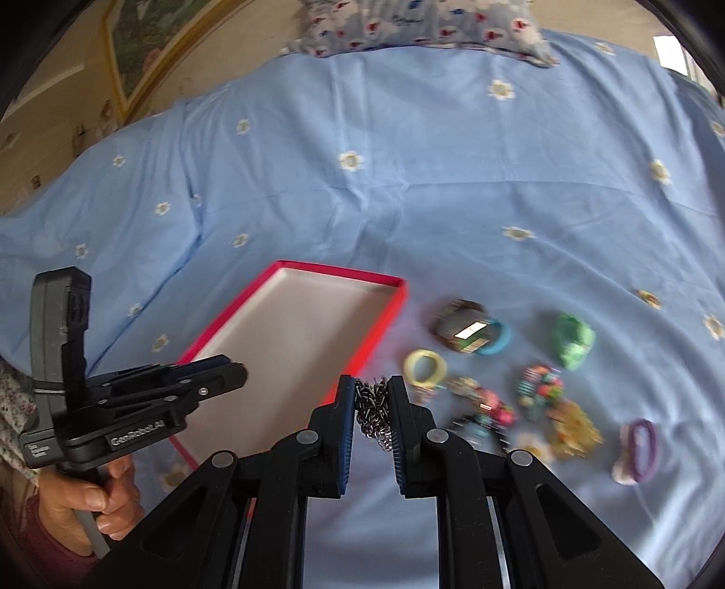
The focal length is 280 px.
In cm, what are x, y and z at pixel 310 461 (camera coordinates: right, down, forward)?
(-1.7, 4.5, 7.3)

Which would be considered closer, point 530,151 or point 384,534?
point 384,534

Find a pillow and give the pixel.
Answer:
[421,26]

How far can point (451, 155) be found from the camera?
1.382 ft

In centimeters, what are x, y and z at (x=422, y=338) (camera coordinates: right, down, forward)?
(5.5, 2.9, 28.0)

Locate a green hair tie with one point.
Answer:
(573,339)

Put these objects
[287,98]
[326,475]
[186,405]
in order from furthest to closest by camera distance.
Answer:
[287,98]
[186,405]
[326,475]

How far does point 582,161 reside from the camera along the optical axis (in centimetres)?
31.0

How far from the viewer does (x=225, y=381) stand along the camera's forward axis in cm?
17.2

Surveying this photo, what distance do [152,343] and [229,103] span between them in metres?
0.621

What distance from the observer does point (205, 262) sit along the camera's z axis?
0.614m

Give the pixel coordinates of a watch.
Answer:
(463, 334)

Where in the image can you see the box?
(390,289)

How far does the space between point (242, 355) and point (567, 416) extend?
1.120 feet

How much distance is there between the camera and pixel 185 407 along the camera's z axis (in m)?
0.128

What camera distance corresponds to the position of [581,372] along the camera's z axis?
18.8cm

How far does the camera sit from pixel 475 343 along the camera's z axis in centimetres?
25.0

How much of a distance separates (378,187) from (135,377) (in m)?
0.467

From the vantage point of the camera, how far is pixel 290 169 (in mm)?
526

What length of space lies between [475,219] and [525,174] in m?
0.130

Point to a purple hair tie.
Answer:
[639, 449]

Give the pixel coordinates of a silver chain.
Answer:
(374, 414)

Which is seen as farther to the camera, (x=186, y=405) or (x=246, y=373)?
(x=246, y=373)
